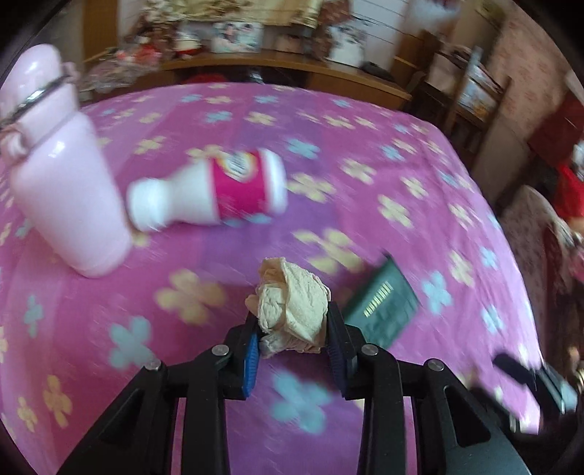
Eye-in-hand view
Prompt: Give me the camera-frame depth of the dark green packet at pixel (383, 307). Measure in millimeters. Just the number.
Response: 131

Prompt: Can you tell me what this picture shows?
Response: A black gripper holds a pale crumpled wad over a table with a pink-purple flowered cloth, with a dark green flat item, a white bottle with a pink label and a larger white container nearby.

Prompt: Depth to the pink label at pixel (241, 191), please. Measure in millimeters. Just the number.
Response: 136

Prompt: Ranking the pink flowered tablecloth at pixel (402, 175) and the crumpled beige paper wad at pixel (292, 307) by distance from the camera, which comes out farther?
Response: pink flowered tablecloth

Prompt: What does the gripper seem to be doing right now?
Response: It seems to be picking up or holding a crumpled, pale beige wad between its black fingers.

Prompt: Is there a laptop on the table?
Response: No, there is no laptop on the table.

